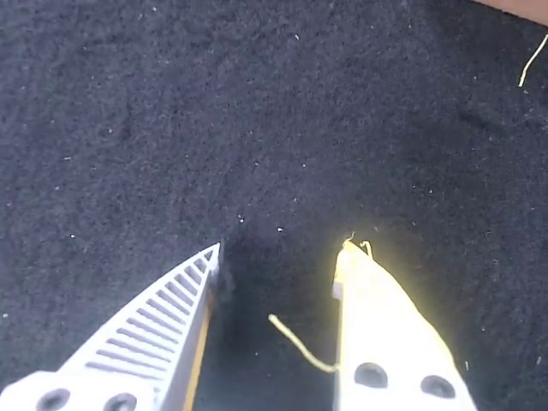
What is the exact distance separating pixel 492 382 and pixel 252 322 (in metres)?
0.09

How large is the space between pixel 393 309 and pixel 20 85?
0.439ft

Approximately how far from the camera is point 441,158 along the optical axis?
14.2 cm

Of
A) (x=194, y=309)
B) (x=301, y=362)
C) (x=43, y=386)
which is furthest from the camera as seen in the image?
(x=301, y=362)

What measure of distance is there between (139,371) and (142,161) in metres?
0.07

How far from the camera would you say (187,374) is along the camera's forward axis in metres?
0.09

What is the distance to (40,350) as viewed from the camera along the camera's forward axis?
123mm

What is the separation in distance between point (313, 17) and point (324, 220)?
0.07m

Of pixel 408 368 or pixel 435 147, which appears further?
pixel 435 147

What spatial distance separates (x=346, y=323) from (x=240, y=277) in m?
0.05

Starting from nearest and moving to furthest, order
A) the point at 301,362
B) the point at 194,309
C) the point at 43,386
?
the point at 43,386, the point at 194,309, the point at 301,362

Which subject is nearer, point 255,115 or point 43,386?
point 43,386

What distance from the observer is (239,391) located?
0.13 m

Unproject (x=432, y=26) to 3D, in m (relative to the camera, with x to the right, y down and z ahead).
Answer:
(0.063, -0.066, 0.147)

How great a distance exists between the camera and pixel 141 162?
13.1 centimetres

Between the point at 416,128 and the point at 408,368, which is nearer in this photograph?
the point at 408,368

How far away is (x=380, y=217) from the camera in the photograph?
0.451 ft

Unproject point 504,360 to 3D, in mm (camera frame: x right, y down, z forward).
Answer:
(84, 56, 136)

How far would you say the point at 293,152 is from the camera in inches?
5.38

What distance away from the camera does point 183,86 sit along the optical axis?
13.5 cm

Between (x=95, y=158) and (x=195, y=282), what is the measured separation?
0.06 m

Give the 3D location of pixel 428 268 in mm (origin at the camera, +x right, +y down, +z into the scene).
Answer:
(57, 24, 137)

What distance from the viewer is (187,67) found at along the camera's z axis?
0.14 meters
